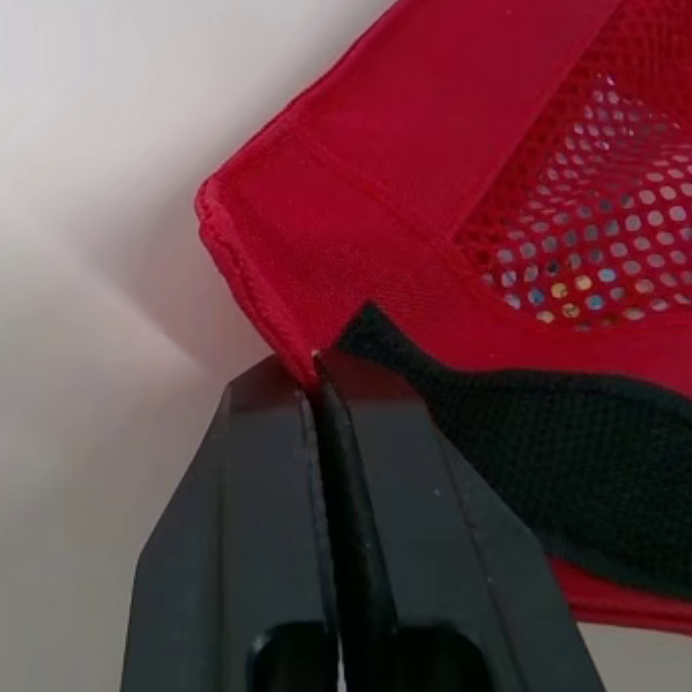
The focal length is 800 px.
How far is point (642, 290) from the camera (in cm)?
12.5
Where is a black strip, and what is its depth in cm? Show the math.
Pixel: (636, 484)
Endpoints: (580, 562), (639, 384)
Span in pixels = sqrt((639 - 580)**2 + (562 - 384)**2) = 188 px
Real span ~ 2.4 cm
Distance from the camera = focal length * real span / span in pixels = 800 * 2.4 / 188 = 10.2 cm
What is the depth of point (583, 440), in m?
0.101
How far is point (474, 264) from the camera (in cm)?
11.9
